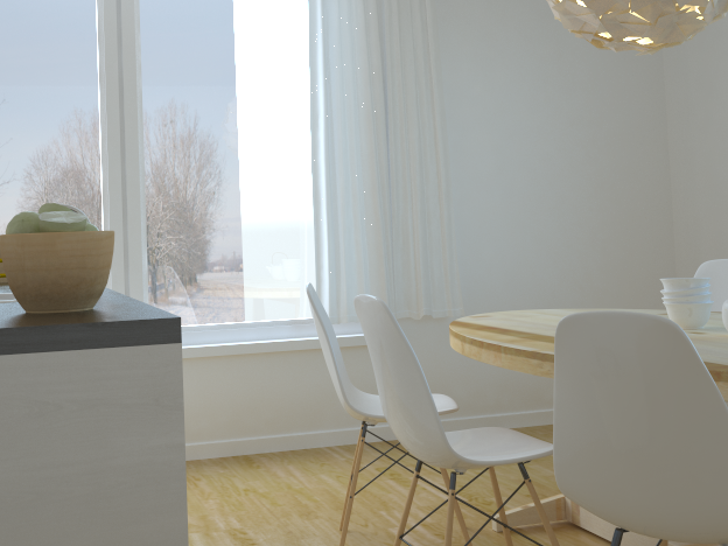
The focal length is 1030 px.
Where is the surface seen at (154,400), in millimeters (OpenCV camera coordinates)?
(-323, 196, 1597)

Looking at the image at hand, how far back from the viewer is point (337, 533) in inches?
149

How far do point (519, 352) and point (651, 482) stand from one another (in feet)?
3.01

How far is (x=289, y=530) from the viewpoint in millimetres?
3849

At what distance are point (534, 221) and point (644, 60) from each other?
45.6 inches

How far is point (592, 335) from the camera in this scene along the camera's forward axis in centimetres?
206

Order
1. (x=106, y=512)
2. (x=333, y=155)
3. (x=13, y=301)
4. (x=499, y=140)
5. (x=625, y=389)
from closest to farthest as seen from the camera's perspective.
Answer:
(x=106, y=512)
(x=625, y=389)
(x=13, y=301)
(x=333, y=155)
(x=499, y=140)

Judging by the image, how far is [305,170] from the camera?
210 inches

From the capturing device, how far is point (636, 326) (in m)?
2.00

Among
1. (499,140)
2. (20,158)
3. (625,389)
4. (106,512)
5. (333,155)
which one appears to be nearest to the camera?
(106,512)

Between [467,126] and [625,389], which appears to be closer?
[625,389]

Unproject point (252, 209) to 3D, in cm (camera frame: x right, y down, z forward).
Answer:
(-57, -32, 524)

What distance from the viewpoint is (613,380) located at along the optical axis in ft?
6.75

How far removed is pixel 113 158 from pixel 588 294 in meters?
2.67

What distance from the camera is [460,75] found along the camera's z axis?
18.1ft

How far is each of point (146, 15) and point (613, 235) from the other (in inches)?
110

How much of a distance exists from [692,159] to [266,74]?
2.39 m

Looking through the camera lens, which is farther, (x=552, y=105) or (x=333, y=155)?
(x=552, y=105)

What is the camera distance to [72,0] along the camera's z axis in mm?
4901

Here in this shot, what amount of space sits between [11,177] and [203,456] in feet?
5.37

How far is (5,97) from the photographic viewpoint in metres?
4.81

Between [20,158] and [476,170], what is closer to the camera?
[20,158]

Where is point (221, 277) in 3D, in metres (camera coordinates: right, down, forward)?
(-0.72, 0.02, 5.19)
